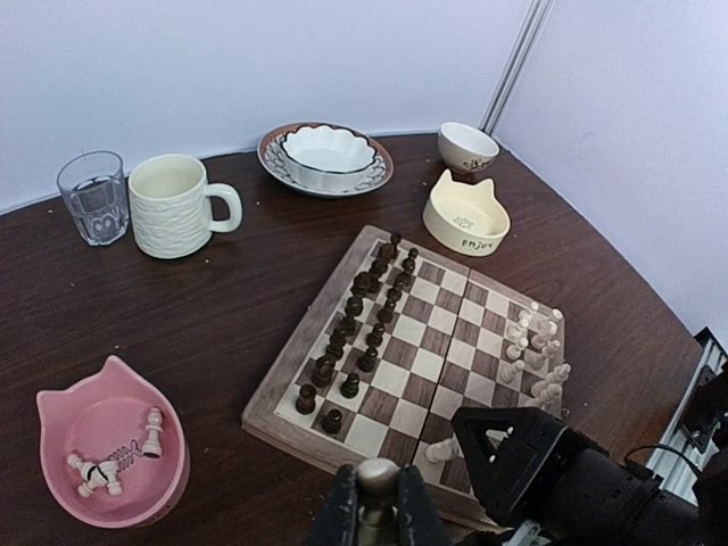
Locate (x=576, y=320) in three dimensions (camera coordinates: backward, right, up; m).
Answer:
(-0.499, 0.291, -0.052)

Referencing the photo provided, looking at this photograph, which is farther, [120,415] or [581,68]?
[581,68]

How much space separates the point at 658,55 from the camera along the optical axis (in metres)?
0.508

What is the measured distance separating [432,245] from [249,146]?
0.350 meters

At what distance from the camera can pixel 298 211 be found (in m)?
0.507

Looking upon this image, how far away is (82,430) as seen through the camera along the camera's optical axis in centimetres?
24.7

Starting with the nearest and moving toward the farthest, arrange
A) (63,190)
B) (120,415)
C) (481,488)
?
(481,488) < (120,415) < (63,190)

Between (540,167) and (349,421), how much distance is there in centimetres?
78.0

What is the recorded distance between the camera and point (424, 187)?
62.0 cm

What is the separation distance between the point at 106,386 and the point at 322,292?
0.758 ft

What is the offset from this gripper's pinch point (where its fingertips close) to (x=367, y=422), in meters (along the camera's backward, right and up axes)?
(-0.219, -0.007, -0.065)

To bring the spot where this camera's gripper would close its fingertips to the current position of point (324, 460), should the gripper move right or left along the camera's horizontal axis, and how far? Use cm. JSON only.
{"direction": "left", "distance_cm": 4.1}

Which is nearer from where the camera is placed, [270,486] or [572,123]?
[270,486]

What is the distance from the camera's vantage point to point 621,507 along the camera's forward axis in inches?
5.61

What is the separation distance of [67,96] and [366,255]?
1.521 feet

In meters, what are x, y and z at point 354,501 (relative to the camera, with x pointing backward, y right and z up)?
(-0.075, -0.004, -0.048)

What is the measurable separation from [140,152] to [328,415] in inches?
18.94

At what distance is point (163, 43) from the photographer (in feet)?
1.280

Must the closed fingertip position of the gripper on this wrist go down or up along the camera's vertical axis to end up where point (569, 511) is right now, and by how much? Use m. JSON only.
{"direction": "down", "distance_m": 0.067}

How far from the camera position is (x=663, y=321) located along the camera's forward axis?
561 mm

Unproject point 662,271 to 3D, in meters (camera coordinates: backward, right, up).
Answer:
(-0.639, 0.596, 0.026)

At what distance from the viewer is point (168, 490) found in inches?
8.69

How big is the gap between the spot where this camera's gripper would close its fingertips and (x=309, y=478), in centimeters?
23.4

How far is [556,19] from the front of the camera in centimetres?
65.4

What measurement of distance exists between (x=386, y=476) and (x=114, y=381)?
28.4 centimetres

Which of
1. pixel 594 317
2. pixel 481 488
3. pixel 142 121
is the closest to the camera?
pixel 481 488

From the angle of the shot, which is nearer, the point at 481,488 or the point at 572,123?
the point at 481,488
